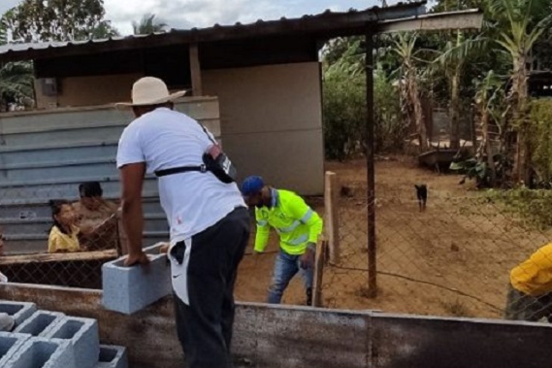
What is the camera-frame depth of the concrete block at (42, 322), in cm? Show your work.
Opposite edges: (12, 331), (65, 315)
True size across the line of sight ~ 13.9 cm
Size in the image = sqrt((65 - 12)**2 + (331 - 315)**2) = 55 px
Focal length ~ 610 px
Depth = focal length * true size / size in the image = 610 * 13.9 / 55 = 154.2 cm
